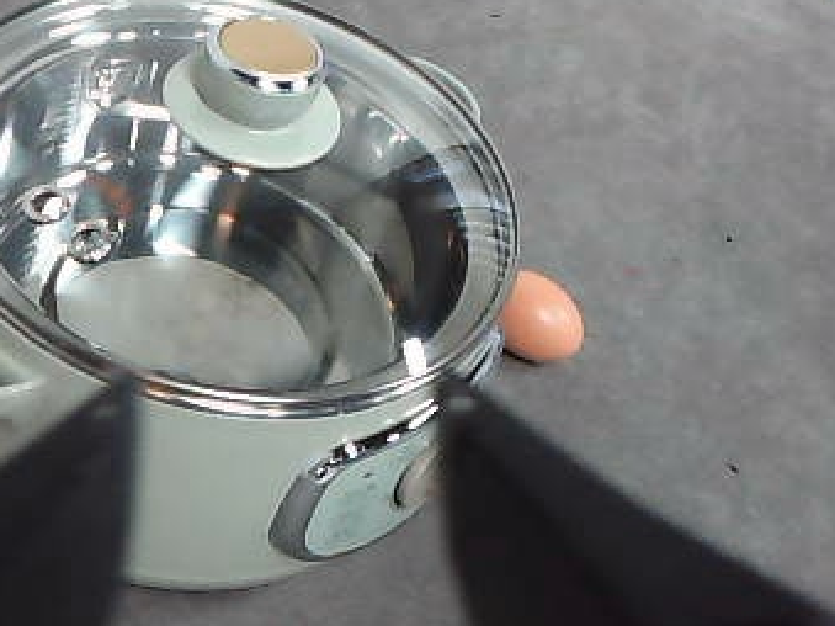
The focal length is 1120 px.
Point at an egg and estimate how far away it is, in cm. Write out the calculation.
Location: (545, 331)
Endpoints: (528, 358), (558, 288)
Span in the image = √((558 - 528)² + (358 - 288)²) = 76 px
Real span ≈ 4.0 cm
Depth = focal length · real span / span in the image = 1120 · 4.0 / 76 = 58.9 cm
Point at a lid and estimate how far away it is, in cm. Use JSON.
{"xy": [222, 200], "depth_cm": 54.6}
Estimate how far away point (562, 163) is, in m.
0.729
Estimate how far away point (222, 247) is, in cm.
56.4
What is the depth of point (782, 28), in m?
0.935
